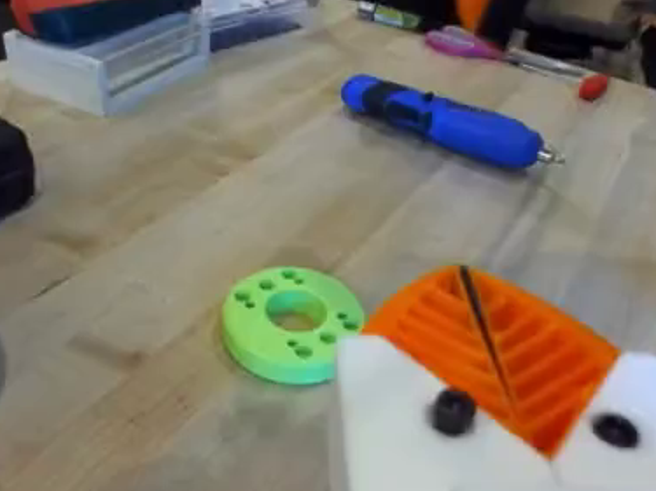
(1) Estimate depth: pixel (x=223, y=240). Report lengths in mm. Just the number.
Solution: 468
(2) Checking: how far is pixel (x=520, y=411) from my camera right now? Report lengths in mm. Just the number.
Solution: 112
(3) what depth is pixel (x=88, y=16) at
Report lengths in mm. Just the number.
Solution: 583
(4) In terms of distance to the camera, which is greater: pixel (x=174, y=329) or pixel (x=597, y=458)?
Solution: pixel (x=174, y=329)
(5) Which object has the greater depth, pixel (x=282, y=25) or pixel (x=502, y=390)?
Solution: pixel (x=282, y=25)
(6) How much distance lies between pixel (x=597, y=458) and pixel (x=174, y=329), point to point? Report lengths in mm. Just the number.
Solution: 320
